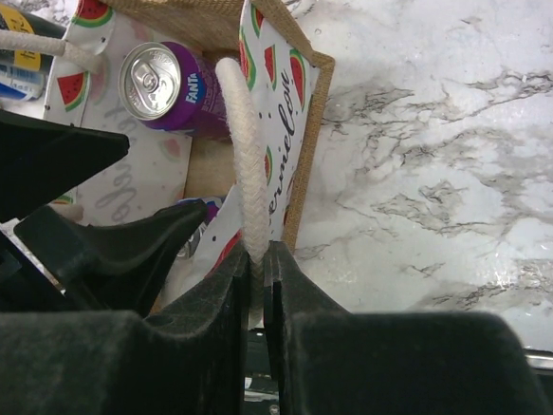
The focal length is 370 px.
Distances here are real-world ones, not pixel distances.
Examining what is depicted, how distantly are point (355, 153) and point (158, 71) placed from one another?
6.76 inches

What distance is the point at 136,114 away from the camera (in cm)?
26.6

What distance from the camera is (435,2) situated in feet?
0.963

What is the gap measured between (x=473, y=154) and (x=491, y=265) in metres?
0.088

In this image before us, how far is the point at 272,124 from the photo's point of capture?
0.237 m

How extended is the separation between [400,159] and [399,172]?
0.011 metres

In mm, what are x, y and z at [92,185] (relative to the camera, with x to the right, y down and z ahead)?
(-143, -17, 288)

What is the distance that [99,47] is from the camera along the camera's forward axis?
0.259 metres

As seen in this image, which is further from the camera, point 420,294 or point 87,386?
point 420,294

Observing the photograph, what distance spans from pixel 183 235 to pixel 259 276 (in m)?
0.079

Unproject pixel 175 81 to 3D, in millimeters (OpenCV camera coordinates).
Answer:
(-69, -86, 253)

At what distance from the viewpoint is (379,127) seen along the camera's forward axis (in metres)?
0.316

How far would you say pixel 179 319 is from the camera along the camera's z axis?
7.4 centimetres

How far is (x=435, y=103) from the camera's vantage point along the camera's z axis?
299 millimetres

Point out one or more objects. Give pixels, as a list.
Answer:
- white rope handle (247, 142)

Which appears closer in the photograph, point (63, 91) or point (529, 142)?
point (63, 91)

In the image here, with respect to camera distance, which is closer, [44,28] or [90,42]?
[90,42]

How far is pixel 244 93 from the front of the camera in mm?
133
